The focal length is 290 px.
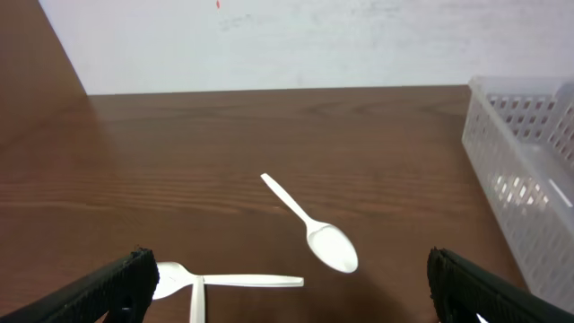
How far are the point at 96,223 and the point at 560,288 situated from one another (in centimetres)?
43.0

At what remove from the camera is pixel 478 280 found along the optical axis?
0.070 meters

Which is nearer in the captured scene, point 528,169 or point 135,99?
point 528,169

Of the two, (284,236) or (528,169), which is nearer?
(528,169)

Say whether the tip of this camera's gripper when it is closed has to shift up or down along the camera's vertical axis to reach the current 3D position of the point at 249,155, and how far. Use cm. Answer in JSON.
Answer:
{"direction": "up", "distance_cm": 4.3}

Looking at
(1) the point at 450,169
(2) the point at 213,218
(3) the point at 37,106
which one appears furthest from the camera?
(3) the point at 37,106

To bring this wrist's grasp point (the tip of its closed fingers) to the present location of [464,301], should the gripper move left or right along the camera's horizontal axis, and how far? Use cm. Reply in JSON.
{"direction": "right", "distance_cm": 4.7}

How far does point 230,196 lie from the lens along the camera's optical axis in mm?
355

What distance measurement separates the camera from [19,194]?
0.386 metres

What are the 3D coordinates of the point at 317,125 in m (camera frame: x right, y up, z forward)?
(0.047, 0.060, 0.482)

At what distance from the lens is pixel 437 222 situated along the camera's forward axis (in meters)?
0.302

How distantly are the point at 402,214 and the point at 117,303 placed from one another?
11.43 inches

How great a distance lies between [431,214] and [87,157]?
0.492m

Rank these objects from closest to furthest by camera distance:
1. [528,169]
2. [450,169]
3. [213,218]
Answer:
[528,169] → [213,218] → [450,169]

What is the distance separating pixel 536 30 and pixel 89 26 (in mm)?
811

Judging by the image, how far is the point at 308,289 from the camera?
0.830ft

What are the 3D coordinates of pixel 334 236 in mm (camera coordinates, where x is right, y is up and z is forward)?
(46, -74, 291)

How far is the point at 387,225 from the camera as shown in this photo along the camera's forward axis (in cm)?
30.3

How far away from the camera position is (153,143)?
0.472m

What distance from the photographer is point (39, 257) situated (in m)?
0.299

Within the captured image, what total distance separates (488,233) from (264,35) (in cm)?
46.5

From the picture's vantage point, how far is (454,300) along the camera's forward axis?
8.1cm

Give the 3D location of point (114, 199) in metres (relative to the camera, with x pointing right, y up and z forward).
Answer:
(-0.221, -0.048, 0.365)

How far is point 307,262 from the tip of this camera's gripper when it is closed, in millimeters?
190

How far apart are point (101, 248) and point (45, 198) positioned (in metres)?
0.147

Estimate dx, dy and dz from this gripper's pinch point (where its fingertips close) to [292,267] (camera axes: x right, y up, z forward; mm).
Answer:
(4, -65, 175)
